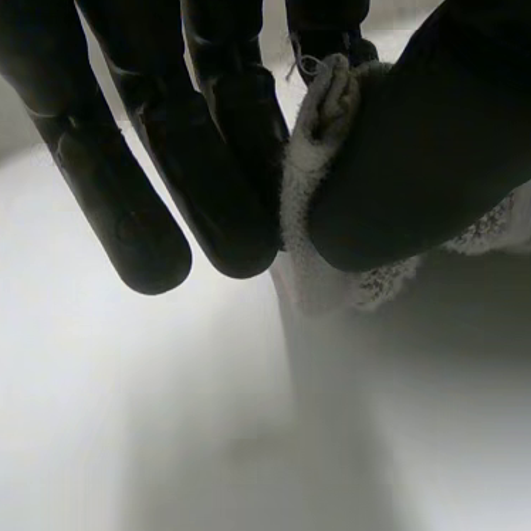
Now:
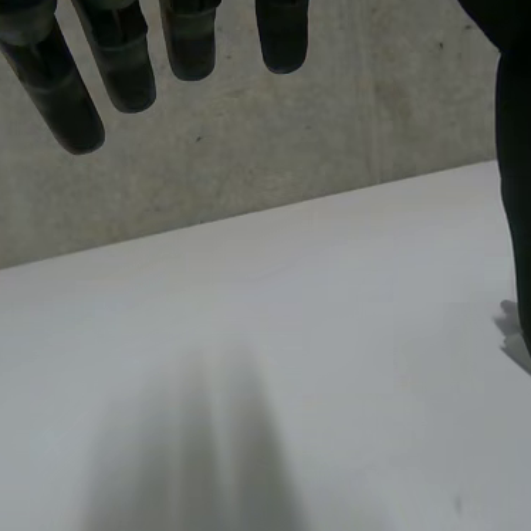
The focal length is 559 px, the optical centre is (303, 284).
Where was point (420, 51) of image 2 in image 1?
out of view
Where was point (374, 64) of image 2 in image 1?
out of view
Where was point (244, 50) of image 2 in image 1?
out of view
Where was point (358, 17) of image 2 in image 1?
out of view
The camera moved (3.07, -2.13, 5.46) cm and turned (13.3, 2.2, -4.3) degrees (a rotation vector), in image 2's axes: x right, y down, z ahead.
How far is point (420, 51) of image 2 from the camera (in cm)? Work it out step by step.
Same point in image 1: out of view, so can't triangulate
Depth ≈ 66.8 cm
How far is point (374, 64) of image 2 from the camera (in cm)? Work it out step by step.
Same point in image 1: out of view, so can't triangulate
Depth ≈ 66.2 cm
